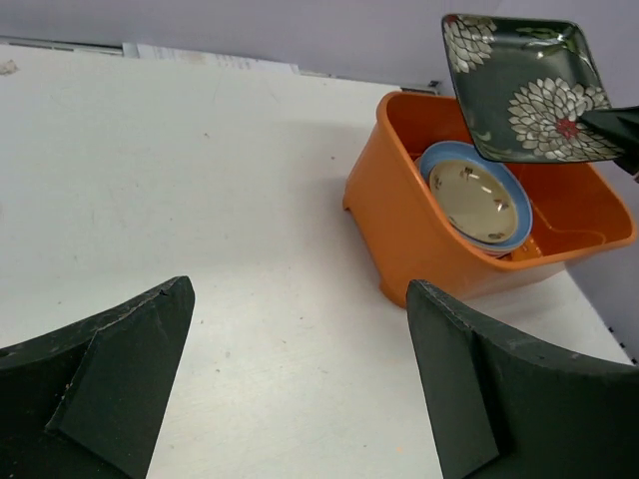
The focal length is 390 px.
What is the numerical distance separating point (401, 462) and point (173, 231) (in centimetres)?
36.6

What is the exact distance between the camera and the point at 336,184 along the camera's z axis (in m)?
0.621

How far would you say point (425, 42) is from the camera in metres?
0.858

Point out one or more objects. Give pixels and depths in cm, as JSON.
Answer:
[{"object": "cream plate", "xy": [477, 200], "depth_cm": 60.1}]

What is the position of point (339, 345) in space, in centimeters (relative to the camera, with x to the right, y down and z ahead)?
(3.3, 12.2, 46.5)

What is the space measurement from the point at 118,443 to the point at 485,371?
0.288 ft

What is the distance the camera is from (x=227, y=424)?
376mm

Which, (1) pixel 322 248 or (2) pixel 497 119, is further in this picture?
(1) pixel 322 248

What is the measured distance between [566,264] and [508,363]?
0.530 metres

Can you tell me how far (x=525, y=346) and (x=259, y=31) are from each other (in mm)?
758

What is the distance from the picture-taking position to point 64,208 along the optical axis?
435mm

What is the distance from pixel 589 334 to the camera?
0.644 meters

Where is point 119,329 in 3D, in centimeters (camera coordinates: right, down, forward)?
(-4.7, 2.1, 9.6)

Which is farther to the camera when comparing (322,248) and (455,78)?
(322,248)

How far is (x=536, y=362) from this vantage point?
68 mm

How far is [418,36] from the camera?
838 millimetres

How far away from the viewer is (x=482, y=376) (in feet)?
0.271

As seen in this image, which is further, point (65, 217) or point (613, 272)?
point (613, 272)
